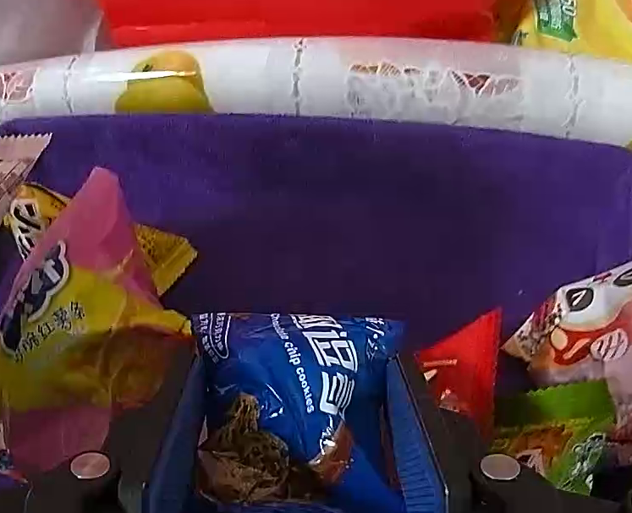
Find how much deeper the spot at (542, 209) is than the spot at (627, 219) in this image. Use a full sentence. With the spot at (627, 219) set to zero depth, the spot at (542, 209) sits at 0.028 m.
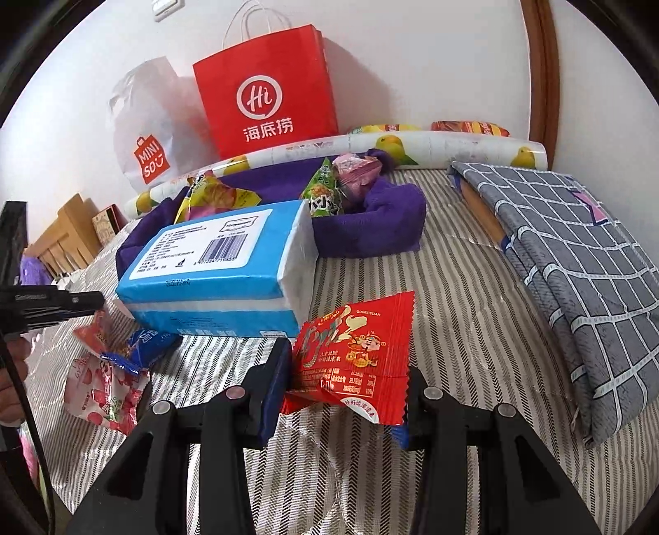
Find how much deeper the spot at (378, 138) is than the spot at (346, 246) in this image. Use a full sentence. With the spot at (346, 246) set to zero depth, the spot at (378, 138) sits at 0.126 m.
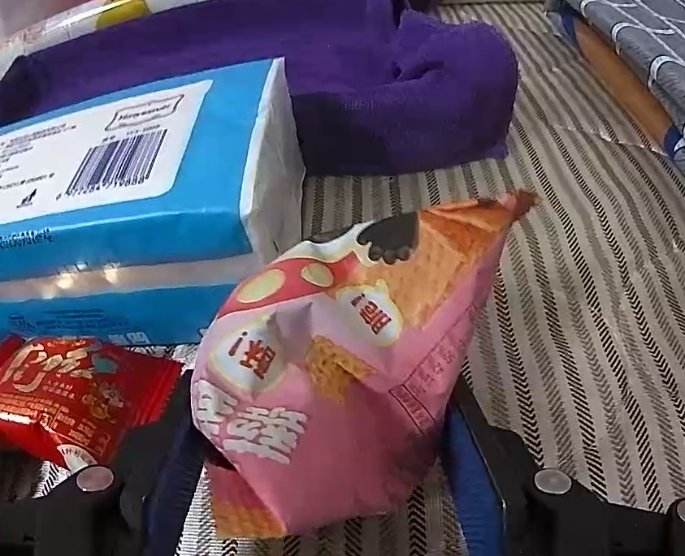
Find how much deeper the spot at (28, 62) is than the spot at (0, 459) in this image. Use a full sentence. With the spot at (0, 459) set to zero depth, the spot at (28, 62) sits at 0.219 m.
